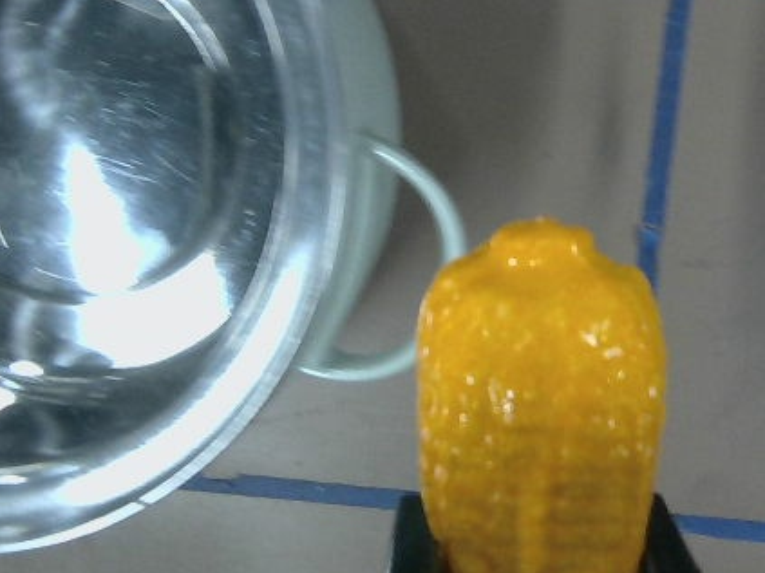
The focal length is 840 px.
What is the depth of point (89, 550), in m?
0.373
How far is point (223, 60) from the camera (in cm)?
29.9
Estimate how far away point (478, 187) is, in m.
0.346
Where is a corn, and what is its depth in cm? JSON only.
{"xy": [547, 403], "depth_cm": 13.5}
